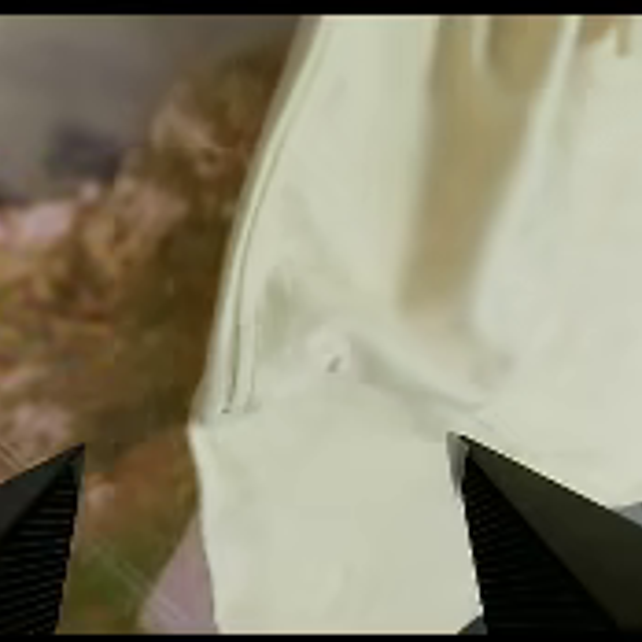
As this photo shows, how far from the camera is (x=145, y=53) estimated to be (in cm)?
19.3

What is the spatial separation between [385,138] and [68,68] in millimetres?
105

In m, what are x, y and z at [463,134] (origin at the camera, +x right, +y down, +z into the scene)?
(0.044, -0.058, 0.282)

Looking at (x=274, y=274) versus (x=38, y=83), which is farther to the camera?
(x=274, y=274)

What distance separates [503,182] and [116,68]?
148 millimetres

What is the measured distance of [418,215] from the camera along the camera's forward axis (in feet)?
0.936

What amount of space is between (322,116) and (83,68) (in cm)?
7.4

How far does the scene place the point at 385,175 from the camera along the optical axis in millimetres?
267

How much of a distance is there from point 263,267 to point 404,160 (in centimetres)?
5.8

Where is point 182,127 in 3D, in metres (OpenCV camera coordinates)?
(-0.032, -0.046, 0.207)

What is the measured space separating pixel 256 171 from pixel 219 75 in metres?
0.028

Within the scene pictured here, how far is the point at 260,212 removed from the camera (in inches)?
9.25

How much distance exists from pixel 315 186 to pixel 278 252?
0.069 feet

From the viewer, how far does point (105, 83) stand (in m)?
0.189

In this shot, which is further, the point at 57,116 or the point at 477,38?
the point at 477,38

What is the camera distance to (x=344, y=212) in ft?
0.854

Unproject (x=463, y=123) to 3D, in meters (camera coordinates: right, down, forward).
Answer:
(0.044, -0.061, 0.280)

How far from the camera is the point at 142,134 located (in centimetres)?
20.1

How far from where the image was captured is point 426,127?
27.1cm

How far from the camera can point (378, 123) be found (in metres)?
0.255

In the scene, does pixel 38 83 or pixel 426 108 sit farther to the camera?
pixel 426 108
